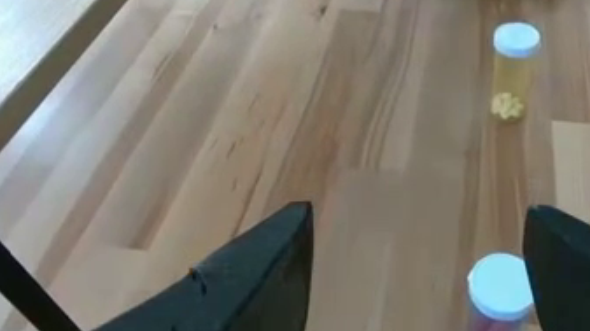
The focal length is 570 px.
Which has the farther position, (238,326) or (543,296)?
(543,296)

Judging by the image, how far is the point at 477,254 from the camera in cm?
29.2

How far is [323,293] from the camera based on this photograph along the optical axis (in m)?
0.294

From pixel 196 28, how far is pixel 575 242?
42.6 centimetres

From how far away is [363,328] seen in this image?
0.277 metres

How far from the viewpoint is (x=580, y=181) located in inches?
12.22

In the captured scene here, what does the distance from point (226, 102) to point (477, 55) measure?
0.602 ft

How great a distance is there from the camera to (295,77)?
41.1 centimetres

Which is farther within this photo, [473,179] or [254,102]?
[254,102]

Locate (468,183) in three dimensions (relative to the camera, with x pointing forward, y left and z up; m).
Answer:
(0.323, -0.102, -0.010)

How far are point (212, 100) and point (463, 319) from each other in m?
0.228

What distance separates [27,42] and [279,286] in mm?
178

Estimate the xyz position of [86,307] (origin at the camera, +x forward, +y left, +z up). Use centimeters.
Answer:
(31.2, 10.5, -7.2)

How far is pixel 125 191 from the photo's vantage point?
1.192 feet

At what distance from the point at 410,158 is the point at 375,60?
10.1 cm

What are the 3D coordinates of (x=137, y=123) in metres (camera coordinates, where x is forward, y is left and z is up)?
(0.403, 0.105, 0.029)

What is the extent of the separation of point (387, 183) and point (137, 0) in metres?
0.307

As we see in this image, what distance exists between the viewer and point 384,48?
0.420 metres

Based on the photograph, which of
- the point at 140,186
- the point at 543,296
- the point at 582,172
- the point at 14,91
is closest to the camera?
the point at 543,296

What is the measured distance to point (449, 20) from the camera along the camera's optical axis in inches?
17.02

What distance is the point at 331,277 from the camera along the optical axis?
0.299 meters

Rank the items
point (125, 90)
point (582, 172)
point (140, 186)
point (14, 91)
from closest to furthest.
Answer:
point (14, 91), point (582, 172), point (140, 186), point (125, 90)

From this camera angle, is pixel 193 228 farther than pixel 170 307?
Yes
